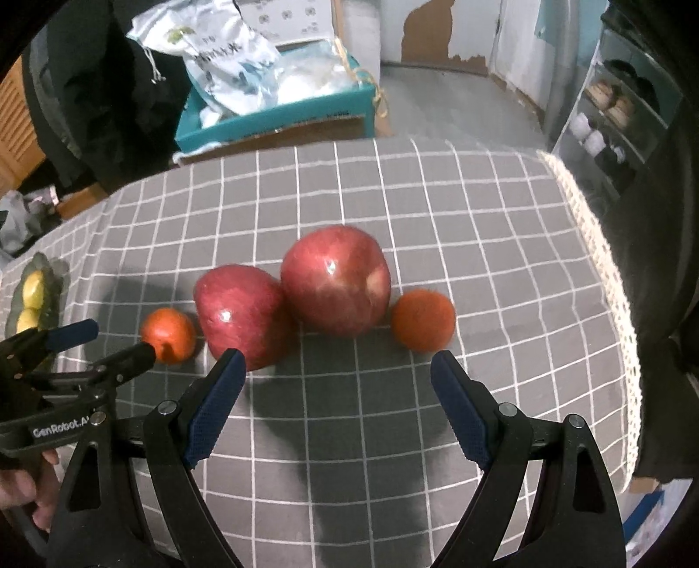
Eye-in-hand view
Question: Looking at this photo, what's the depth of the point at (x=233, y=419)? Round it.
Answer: 17cm

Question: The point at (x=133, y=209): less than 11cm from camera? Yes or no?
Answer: No

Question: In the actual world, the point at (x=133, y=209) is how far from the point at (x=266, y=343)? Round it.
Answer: 26cm

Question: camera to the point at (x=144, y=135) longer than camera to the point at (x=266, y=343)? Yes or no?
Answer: Yes

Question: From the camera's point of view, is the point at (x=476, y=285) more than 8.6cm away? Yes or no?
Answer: Yes

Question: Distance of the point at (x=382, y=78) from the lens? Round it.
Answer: 106cm

